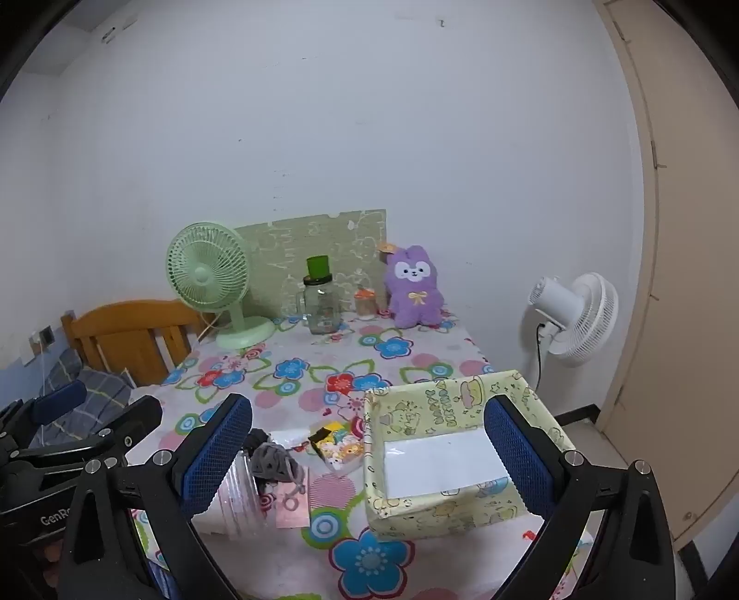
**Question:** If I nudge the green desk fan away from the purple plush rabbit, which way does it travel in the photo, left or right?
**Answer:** Left

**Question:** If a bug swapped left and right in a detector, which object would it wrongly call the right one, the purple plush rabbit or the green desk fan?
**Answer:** The green desk fan

